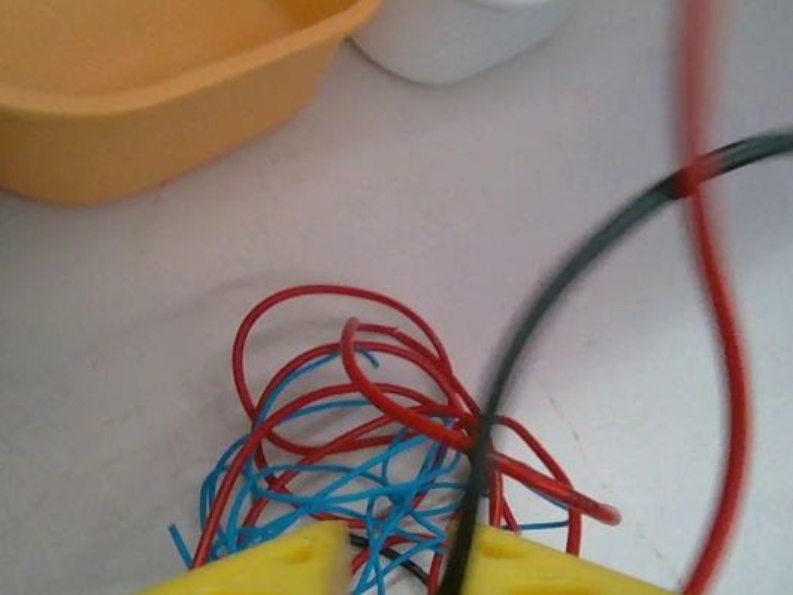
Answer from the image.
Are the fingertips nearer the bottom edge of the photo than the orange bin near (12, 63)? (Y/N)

Y.

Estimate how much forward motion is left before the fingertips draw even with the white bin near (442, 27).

Still 19.7 cm.

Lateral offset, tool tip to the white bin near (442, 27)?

Close to 2.0 cm to the right.

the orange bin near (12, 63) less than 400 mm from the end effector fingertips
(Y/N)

Y.

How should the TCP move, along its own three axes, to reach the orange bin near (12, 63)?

It's 13.2 cm to the left, 6.9 cm up and 15.2 cm forward in the gripper's frame.

